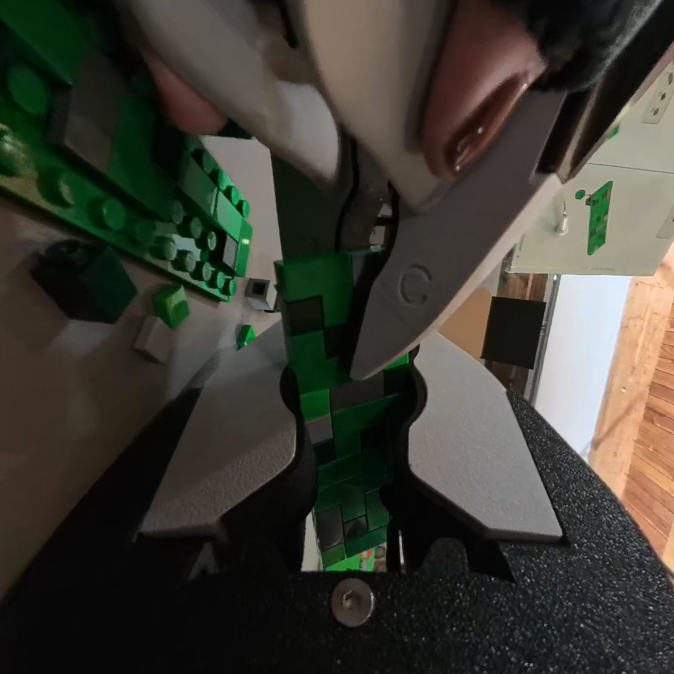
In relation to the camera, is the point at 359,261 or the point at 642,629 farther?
the point at 359,261

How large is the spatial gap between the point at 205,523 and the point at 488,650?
46 mm

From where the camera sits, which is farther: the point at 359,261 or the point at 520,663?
the point at 359,261

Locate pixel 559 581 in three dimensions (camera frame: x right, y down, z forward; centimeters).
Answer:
(3.4, 3.7, 5.2)

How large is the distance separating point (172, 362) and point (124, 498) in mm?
34

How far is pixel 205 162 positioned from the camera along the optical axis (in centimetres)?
8.9

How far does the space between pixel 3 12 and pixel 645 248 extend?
1.610 ft

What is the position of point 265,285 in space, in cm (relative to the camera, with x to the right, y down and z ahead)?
(-2.6, -1.9, 13.6)

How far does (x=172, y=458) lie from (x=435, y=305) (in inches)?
2.43

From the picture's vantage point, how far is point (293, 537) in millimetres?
82

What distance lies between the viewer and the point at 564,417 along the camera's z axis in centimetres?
370.2

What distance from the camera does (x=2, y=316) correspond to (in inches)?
2.05

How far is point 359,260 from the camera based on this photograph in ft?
0.275

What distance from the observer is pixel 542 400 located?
3.742 meters

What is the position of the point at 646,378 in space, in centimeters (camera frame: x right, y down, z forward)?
(309.6, 42.0, 345.2)

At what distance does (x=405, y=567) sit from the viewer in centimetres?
10.2

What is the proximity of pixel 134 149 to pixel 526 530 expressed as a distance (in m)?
0.092

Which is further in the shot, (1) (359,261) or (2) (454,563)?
(1) (359,261)

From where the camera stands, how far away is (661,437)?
127.13 inches

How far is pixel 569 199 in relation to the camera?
0.336 meters

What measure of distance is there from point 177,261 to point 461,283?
62mm
